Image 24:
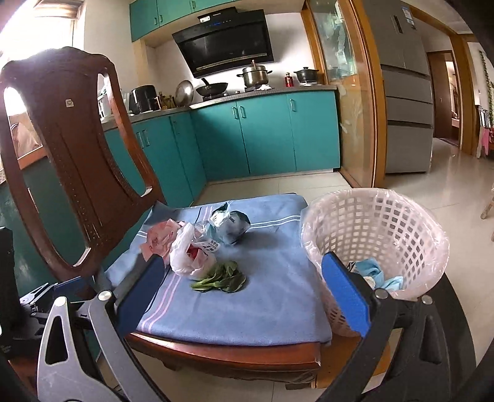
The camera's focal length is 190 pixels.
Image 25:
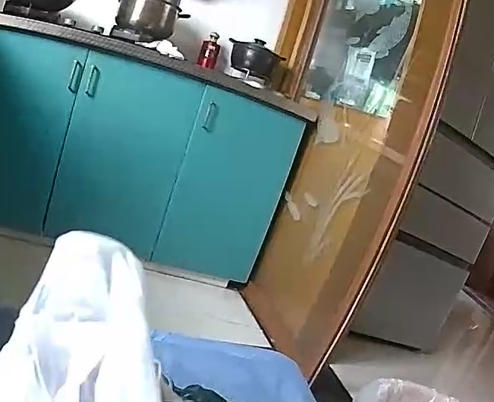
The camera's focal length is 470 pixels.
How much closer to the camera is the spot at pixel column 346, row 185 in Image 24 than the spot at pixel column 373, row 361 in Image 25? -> 0.45 m
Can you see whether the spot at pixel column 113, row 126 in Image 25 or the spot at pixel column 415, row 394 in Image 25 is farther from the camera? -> the spot at pixel column 113, row 126 in Image 25
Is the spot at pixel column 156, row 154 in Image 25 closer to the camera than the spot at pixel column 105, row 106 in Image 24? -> no
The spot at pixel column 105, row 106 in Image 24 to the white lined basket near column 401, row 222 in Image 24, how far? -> roughly 1.24 m
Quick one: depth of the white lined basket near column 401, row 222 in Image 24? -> roughly 0.31 m
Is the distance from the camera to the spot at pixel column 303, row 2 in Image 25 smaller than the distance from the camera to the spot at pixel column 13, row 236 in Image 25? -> no
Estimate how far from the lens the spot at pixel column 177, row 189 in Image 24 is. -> roughly 1.27 m
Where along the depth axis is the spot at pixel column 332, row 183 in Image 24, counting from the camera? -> roughly 1.45 m
